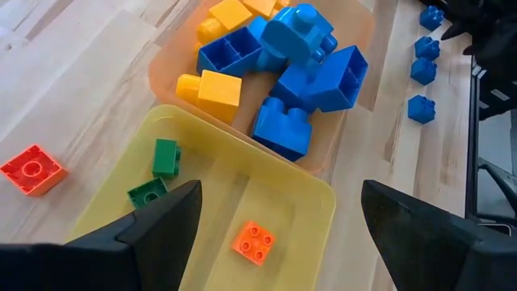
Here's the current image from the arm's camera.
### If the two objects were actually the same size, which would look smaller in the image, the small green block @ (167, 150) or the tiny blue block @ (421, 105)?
the tiny blue block

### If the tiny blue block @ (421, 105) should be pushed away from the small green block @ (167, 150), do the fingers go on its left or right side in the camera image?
left

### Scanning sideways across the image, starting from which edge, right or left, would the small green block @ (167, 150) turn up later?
right

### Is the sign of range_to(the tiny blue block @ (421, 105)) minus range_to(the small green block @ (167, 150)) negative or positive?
positive

